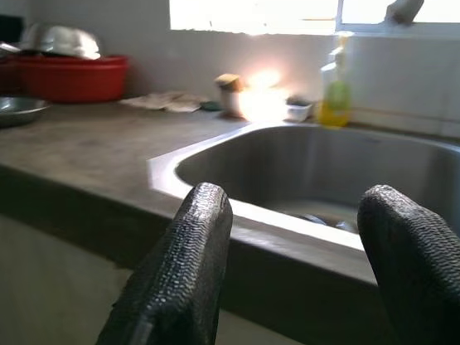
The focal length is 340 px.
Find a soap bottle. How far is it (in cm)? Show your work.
Position in the image: (336, 104)
Edge pixels: (334, 50), (334, 126)
Size in the image = 126 - 50 = 76 px
True size ≈ 15.8 cm
Depth = focal length · true size / size in the image = 340 · 15.8 / 76 = 70.7 cm
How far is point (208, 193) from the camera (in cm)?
9.1
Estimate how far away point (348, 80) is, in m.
0.709
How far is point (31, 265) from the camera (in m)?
0.475
